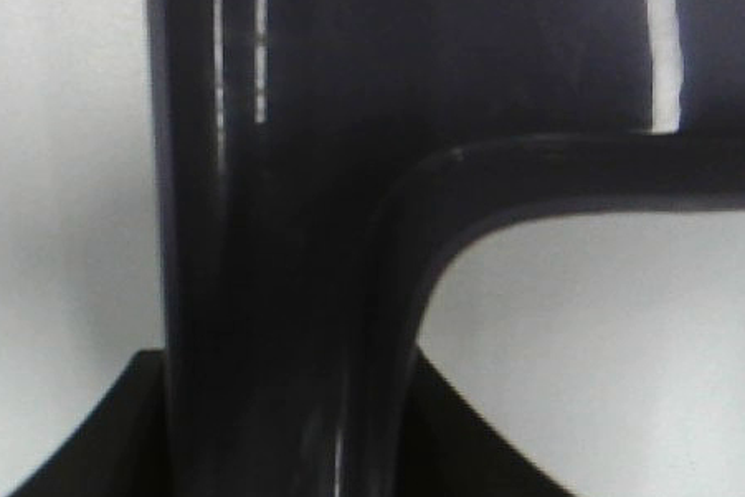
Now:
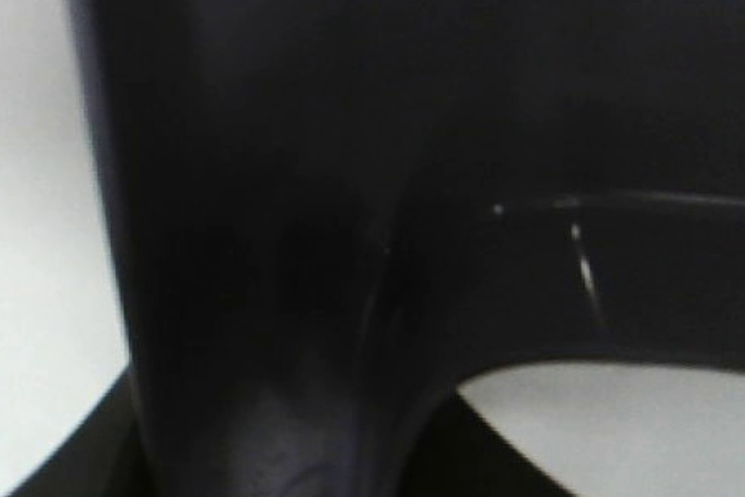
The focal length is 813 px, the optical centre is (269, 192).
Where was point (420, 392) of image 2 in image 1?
on the gripper
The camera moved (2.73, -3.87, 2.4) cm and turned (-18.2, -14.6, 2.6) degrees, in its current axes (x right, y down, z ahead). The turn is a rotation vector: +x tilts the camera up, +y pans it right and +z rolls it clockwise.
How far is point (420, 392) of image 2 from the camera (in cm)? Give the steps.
Same point in image 1: it moves with the camera, so can't triangulate
Depth by eye ≈ 10.6 cm
